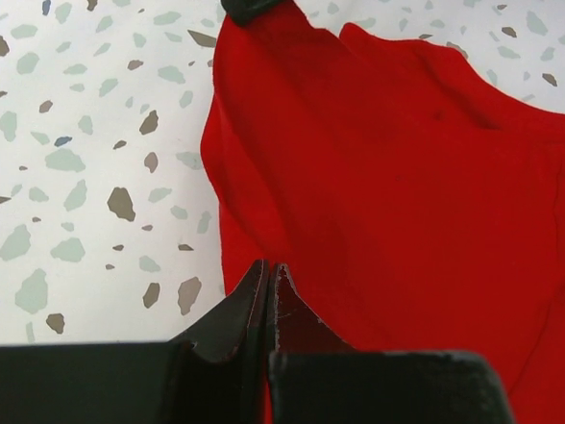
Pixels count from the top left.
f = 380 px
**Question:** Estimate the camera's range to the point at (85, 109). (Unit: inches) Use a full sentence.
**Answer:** The range from the camera to the point at (85, 109) is 10.0 inches.

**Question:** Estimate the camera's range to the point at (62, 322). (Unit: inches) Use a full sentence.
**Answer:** The range from the camera to the point at (62, 322) is 8.0 inches.

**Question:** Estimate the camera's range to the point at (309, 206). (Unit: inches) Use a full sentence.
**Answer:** The range from the camera to the point at (309, 206) is 8.7 inches.

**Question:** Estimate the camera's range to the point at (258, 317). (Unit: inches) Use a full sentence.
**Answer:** The range from the camera to the point at (258, 317) is 3.6 inches.

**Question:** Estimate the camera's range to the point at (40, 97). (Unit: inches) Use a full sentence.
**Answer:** The range from the camera to the point at (40, 97) is 10.1 inches.

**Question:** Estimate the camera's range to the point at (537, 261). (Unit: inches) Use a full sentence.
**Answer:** The range from the camera to the point at (537, 261) is 8.2 inches.

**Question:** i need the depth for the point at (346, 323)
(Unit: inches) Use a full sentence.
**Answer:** The distance from the camera to the point at (346, 323) is 8.1 inches.

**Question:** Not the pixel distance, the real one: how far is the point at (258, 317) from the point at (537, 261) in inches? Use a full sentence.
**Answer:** A straight line from the point at (258, 317) to the point at (537, 261) would be 7.5 inches long.

